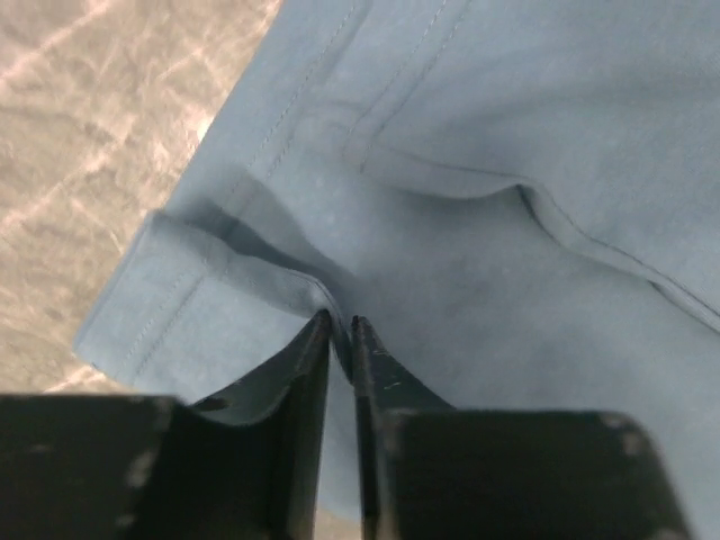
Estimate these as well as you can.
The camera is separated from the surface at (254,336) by 6 in.
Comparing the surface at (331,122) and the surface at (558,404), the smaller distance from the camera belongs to the surface at (331,122).
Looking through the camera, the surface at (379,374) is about 4 in away.
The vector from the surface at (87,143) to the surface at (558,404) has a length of 8 in.
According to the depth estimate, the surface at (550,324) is 6 in from the camera.
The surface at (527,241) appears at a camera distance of 6 in.
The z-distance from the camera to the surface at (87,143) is 6 in.
